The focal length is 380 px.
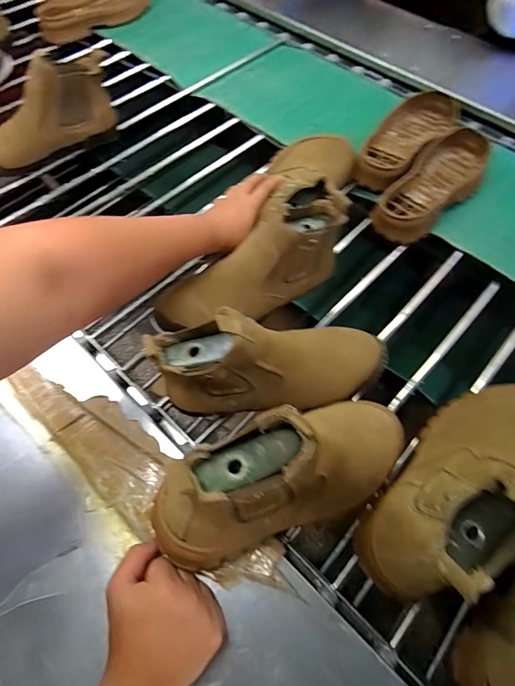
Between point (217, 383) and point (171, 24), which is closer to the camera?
point (217, 383)

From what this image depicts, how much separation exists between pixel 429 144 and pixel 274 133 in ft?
0.960

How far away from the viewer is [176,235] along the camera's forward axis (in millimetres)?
444

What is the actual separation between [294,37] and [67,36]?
0.545 metres

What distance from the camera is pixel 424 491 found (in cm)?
36.1

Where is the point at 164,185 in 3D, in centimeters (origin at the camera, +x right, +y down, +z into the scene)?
(-17.1, -28.9, 70.0)

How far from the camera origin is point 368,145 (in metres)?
0.715

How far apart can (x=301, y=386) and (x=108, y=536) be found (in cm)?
24.9

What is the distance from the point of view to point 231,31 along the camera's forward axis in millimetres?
957

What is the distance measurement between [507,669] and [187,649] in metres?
0.256

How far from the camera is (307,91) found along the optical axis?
832mm

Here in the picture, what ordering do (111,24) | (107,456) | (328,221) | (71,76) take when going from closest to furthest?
(107,456) → (328,221) → (71,76) → (111,24)

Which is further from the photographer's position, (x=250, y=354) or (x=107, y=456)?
(x=107, y=456)

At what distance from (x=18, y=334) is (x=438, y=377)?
79.1cm

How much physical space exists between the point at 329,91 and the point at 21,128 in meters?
0.619

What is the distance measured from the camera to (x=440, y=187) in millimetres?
680

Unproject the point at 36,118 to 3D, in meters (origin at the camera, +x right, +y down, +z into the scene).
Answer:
(-0.366, -0.372, 0.631)

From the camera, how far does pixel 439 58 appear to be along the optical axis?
0.919m

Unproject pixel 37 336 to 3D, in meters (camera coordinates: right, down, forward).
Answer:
(-0.170, -0.005, 0.295)

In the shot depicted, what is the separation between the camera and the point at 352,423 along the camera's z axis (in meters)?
0.407

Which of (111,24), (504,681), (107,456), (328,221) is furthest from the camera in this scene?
(111,24)

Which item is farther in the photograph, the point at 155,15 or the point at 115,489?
the point at 155,15

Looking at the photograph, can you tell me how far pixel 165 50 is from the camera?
927 mm
